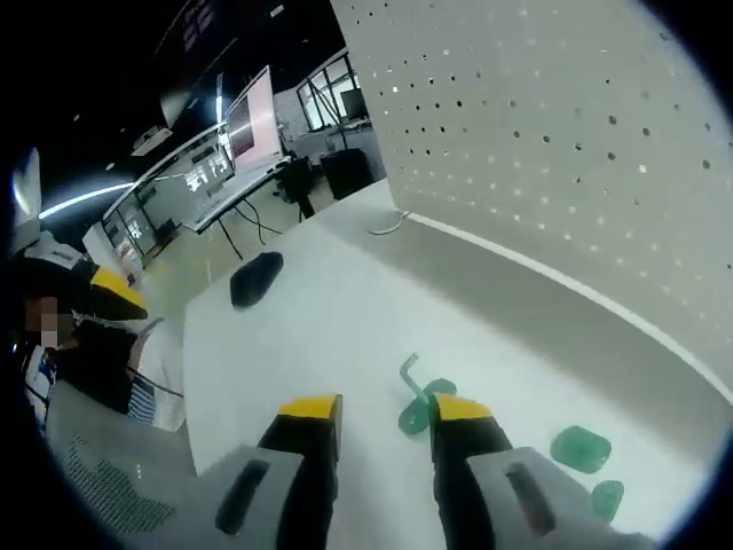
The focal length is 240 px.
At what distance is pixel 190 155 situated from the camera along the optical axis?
3865mm

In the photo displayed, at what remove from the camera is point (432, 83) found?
16.4 centimetres

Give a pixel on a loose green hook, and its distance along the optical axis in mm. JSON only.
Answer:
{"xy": [414, 422], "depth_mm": 139}

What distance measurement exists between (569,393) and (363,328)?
0.18 meters

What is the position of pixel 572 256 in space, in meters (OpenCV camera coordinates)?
(0.163, -0.022, 0.160)

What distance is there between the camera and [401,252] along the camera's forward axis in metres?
0.28

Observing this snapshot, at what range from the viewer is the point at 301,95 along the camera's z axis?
14.732 feet

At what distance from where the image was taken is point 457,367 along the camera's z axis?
0.16 m

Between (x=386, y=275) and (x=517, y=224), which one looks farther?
(x=386, y=275)

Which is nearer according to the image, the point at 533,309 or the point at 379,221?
the point at 533,309

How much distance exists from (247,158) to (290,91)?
6.16 metres

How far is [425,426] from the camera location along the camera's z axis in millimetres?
134

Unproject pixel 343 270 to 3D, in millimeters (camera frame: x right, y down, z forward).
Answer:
(-46, -12, 285)

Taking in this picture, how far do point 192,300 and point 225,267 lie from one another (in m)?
2.45

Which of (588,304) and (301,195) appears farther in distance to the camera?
(301,195)

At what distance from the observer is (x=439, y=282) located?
0.23 m

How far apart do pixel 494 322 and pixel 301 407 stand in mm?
156

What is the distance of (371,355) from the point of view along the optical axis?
0.19m
